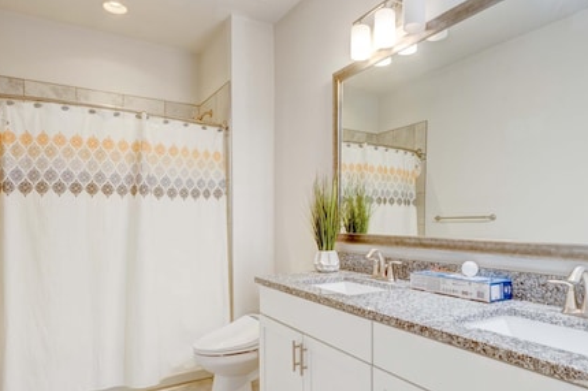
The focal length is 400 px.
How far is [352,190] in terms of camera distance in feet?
6.93

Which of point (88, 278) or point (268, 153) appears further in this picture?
point (268, 153)

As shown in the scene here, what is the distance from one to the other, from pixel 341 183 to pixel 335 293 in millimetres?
822

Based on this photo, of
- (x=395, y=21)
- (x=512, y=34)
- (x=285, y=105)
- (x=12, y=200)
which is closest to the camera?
(x=512, y=34)

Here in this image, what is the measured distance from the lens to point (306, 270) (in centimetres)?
246

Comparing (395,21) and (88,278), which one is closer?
(395,21)

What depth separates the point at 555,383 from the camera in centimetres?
70

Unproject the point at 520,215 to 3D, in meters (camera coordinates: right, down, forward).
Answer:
(0.78, 0.07, 1.32)

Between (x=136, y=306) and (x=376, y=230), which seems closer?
(x=376, y=230)

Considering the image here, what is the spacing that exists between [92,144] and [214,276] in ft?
3.55

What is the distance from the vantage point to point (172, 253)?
2.59m

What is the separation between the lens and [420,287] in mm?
1471

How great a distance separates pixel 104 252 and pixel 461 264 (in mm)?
1997

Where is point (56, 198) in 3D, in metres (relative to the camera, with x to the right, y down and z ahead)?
(-1.31, 0.03, 2.33)

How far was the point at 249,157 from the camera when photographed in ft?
9.19

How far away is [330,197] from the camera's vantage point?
7.10 feet

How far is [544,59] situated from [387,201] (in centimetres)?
88

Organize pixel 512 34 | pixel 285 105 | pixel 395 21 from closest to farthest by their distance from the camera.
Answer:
pixel 512 34 → pixel 395 21 → pixel 285 105

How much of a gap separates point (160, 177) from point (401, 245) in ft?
5.15

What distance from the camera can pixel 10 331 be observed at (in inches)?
85.6

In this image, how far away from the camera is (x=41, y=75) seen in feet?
9.75

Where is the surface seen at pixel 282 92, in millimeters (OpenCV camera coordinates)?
(-69, -693, 2789)

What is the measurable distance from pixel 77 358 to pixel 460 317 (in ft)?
7.21
